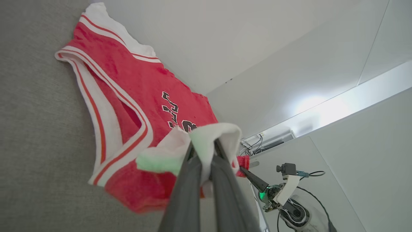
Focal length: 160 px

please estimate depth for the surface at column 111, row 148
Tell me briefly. I'd say 171 millimeters.
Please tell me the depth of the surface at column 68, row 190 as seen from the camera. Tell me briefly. Around 132 millimeters.
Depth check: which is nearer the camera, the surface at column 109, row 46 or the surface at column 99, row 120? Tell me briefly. The surface at column 99, row 120 is nearer the lens.
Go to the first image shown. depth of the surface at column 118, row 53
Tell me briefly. 254 millimeters.
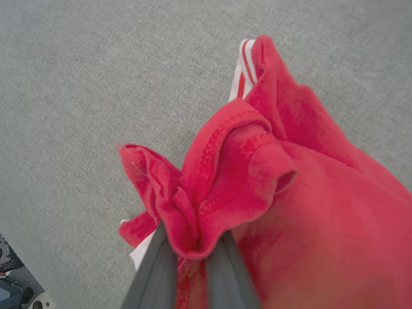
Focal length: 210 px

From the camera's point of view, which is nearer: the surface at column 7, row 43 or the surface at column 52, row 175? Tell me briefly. The surface at column 52, row 175.
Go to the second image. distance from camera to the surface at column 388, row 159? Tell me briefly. Roughly 134 millimeters from the viewpoint.
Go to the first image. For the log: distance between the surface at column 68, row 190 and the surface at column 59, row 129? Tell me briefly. I get 54 millimeters.
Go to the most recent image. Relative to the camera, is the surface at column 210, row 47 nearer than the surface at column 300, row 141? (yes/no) No
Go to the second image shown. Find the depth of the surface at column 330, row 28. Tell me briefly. That's 153 millimeters.
